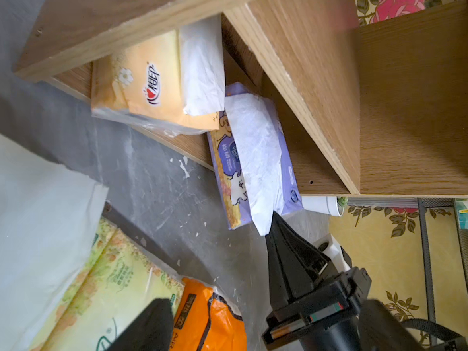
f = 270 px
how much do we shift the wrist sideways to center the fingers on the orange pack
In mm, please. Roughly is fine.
Should be 44 mm to the left.
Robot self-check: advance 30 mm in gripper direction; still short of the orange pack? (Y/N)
Y
